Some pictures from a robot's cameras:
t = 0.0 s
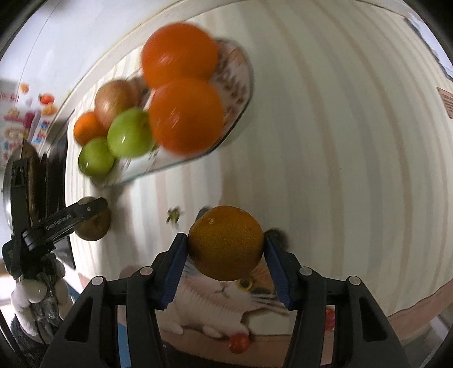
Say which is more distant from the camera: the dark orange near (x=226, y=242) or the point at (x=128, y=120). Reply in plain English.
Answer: Looks like the point at (x=128, y=120).
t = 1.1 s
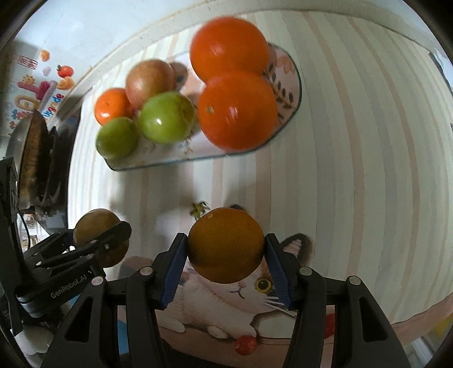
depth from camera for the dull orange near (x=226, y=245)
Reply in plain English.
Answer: Roughly 3.6in from the viewpoint.
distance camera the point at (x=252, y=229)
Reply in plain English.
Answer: Its depth is about 3.9in.
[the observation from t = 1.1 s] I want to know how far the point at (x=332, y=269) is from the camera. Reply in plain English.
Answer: Its depth is about 5.1in.
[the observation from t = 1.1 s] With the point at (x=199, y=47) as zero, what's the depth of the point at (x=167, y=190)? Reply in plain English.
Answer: About 3.2in further away.
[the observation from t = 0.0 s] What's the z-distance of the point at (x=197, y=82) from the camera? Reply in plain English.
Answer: Looks like 4.0in.
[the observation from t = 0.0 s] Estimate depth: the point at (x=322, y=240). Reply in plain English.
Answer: Estimated at 5.1in.
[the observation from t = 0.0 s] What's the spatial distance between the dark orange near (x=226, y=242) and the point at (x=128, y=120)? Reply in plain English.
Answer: Approximately 5.6in.
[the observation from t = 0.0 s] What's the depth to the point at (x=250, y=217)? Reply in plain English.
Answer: It's 4.1in away.
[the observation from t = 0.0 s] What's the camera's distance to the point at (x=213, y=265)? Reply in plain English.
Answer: 3.7in or so.
